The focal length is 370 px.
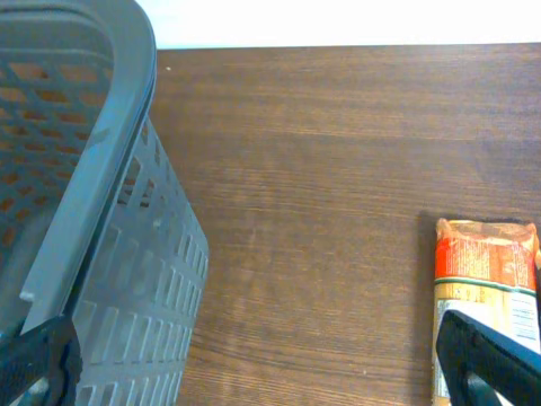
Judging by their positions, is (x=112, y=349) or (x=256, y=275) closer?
(x=112, y=349)

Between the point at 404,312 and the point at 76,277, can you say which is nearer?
the point at 76,277

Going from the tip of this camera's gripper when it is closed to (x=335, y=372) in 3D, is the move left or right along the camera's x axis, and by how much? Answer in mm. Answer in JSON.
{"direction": "right", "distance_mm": 66}

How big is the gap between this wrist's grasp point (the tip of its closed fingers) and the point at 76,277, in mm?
67

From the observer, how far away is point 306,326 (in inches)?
14.68

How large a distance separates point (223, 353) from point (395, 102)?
362mm

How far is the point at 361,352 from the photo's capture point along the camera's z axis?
1.169 feet

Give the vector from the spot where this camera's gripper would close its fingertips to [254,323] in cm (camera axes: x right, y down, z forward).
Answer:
(-1.4, 9.1, 28.6)

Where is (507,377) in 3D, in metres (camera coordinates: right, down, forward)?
(0.045, 0.033, 0.070)

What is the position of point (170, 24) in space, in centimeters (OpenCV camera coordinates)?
(-14.6, -26.1, 52.8)

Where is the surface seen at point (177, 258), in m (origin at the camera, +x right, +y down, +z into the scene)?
(-0.074, 0.044, 0.289)

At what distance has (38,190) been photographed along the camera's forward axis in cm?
40.6

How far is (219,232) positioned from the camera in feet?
1.404

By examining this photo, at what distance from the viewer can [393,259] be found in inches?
15.27

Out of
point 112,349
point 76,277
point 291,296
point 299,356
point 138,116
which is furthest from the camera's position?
point 291,296

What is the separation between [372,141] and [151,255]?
314mm

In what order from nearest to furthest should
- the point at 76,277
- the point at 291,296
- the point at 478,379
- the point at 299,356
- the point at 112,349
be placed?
the point at 478,379 → the point at 76,277 → the point at 112,349 → the point at 299,356 → the point at 291,296

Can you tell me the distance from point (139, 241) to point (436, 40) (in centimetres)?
47.9

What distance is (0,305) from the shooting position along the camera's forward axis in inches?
15.27

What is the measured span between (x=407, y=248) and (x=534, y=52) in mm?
314

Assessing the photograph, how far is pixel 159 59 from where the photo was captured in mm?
558

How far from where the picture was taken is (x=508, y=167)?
412 millimetres

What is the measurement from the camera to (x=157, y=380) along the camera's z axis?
279 mm

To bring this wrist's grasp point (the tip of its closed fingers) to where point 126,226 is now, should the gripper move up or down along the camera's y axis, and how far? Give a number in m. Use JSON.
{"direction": "up", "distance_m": 0.022}

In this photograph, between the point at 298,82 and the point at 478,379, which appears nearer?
the point at 478,379

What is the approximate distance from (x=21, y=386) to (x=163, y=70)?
21.29 inches
